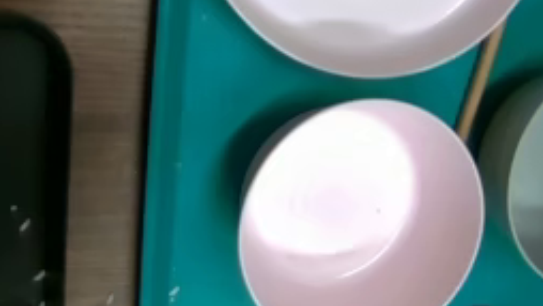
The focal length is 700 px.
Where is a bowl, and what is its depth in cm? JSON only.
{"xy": [362, 204], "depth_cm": 36.0}
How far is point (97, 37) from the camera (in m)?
0.322
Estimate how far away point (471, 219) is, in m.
0.336
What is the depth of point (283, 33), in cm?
32.9
